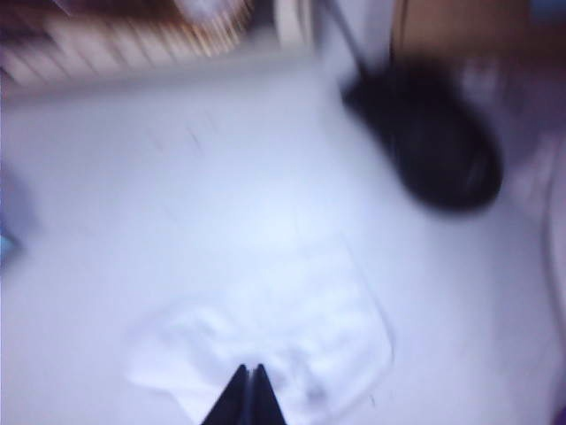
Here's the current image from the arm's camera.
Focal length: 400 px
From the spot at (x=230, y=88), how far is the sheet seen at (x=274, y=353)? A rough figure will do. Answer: Close to 20 cm.
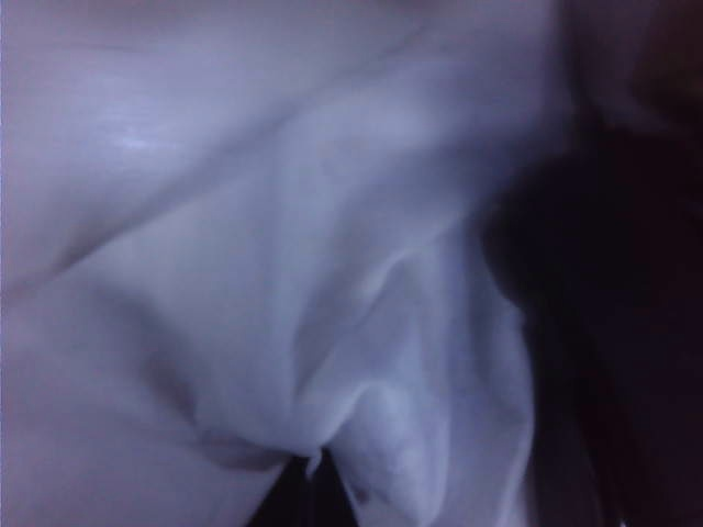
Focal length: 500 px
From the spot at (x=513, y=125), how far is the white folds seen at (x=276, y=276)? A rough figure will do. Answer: Close to 7 cm.
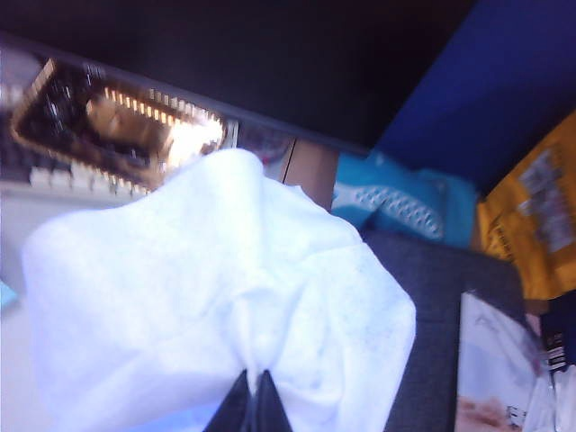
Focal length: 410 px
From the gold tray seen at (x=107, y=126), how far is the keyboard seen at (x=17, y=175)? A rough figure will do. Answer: Close to 12 cm.
